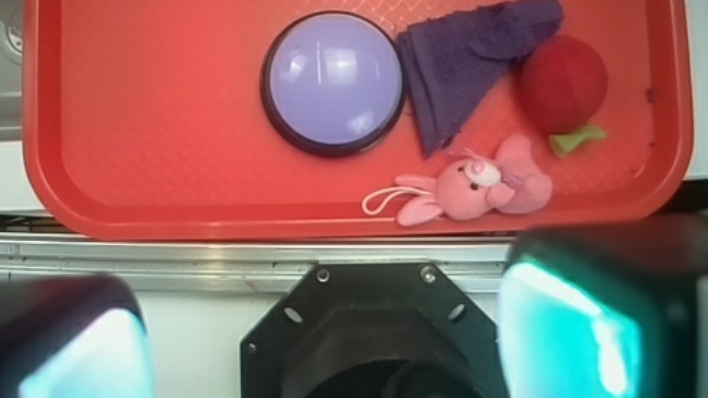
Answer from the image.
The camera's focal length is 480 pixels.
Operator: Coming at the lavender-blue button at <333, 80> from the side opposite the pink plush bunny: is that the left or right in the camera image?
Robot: Left
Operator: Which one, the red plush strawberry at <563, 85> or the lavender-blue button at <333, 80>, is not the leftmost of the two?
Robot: The red plush strawberry
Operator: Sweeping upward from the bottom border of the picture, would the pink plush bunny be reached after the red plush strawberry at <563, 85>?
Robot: No
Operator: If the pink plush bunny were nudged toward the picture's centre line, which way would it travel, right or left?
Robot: Left
